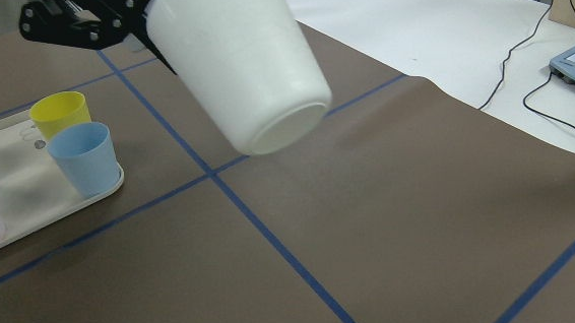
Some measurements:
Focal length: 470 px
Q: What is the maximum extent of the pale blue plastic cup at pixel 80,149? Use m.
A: approx. 0.102 m
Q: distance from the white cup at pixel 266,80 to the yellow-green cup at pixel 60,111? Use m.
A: approx. 0.560 m
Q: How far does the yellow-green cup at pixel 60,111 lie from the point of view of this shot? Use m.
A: approx. 0.706 m
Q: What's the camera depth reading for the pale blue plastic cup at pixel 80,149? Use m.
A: approx. 0.651 m
